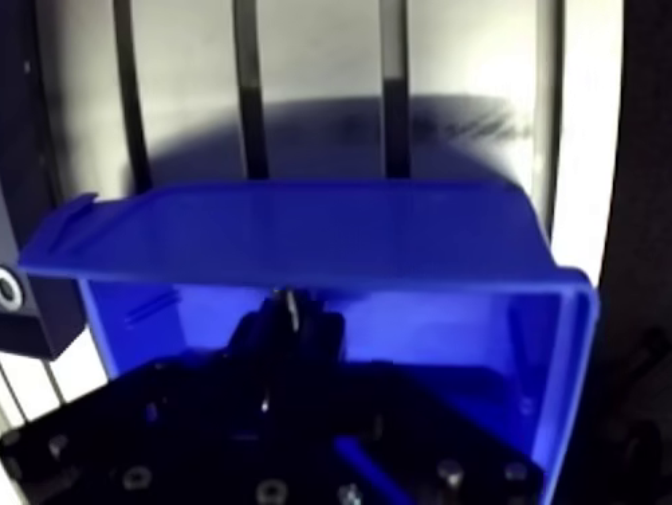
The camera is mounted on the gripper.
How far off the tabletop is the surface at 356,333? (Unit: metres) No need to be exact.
About 0.00 meters.
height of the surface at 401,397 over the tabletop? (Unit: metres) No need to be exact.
About 0.07 meters.
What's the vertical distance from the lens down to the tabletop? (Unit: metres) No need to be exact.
About 0.17 meters.
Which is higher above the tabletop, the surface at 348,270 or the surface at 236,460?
The surface at 236,460.
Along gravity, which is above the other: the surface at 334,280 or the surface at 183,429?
The surface at 183,429.
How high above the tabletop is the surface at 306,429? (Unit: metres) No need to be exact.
About 0.09 meters.
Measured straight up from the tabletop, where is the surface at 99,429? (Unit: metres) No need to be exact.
About 0.10 meters.
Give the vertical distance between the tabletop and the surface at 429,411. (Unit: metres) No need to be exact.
About 0.08 meters.
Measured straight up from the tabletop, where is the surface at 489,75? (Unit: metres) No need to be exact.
About 0.00 meters.
